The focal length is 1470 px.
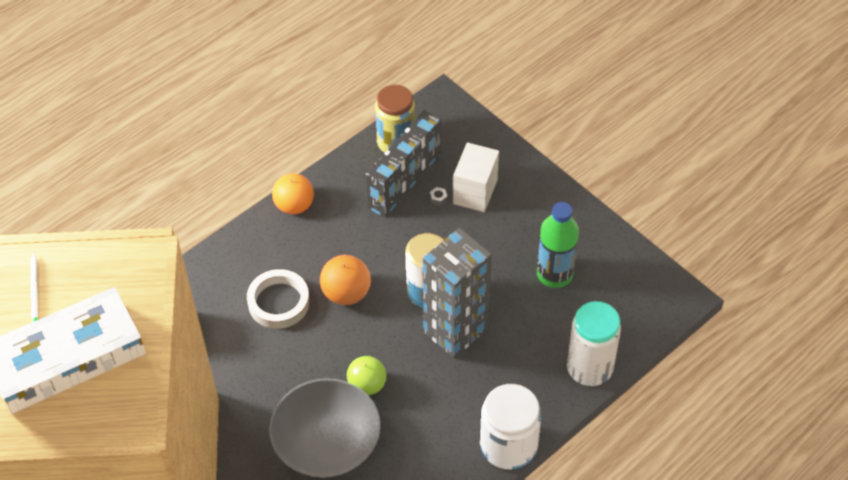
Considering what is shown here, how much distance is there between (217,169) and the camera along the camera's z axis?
3.708 m

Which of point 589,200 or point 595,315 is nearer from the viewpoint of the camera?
point 595,315

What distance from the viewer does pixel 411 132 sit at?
2.457m

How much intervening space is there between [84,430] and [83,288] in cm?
20.5

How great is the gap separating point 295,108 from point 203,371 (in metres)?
1.790

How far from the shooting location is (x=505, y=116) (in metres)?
3.799

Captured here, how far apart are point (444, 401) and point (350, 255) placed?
315 mm

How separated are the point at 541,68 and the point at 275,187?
1593mm

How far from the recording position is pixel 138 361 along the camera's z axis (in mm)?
1809

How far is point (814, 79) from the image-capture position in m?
3.862

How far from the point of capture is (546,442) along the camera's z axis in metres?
2.225

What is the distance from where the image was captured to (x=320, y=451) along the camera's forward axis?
2.216 m

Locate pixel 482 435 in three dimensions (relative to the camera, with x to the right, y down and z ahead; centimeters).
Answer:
(8.6, 28.9, 217.4)

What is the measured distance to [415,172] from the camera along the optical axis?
2492mm

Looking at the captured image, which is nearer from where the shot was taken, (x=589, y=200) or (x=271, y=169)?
(x=589, y=200)

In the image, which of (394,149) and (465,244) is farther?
(394,149)

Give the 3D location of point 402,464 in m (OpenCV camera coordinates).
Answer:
(-0.032, 0.337, 2.206)
